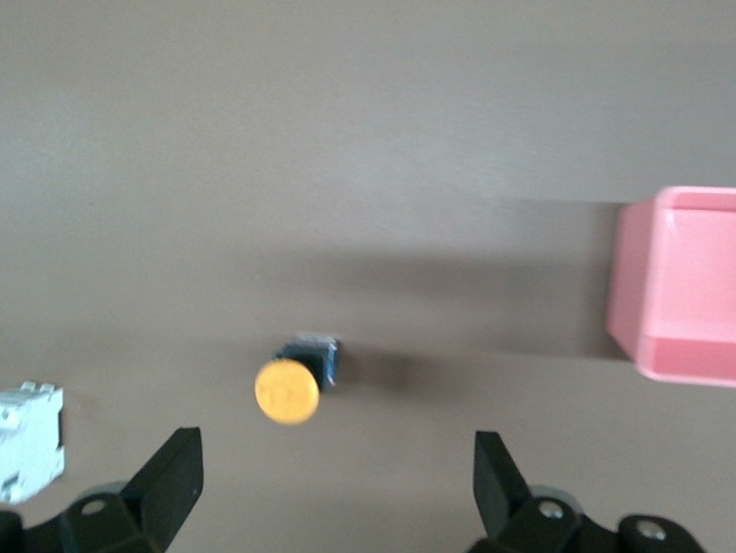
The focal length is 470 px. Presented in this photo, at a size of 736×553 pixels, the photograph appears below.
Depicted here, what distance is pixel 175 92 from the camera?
343mm

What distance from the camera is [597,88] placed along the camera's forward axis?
1.015 feet

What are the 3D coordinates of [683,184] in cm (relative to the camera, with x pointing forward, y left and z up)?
(31.1, -21.5, 6.3)

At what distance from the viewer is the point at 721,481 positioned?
0.334m

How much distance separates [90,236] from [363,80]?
0.799 feet

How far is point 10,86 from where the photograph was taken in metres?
0.356

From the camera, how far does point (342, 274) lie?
0.346 metres

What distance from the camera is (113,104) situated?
349mm

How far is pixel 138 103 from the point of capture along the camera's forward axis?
13.65 inches

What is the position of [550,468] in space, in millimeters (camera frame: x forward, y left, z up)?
(347, -138, -145)

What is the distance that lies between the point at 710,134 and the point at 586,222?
97 mm

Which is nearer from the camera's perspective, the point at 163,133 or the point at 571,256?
the point at 571,256

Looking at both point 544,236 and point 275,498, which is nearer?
point 544,236

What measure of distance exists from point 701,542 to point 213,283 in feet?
1.362

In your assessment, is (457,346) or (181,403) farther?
(181,403)

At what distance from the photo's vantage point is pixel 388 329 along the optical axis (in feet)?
1.140

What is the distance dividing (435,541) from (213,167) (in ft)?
1.107

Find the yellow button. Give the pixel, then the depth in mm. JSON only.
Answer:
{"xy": [293, 385], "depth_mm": 275}
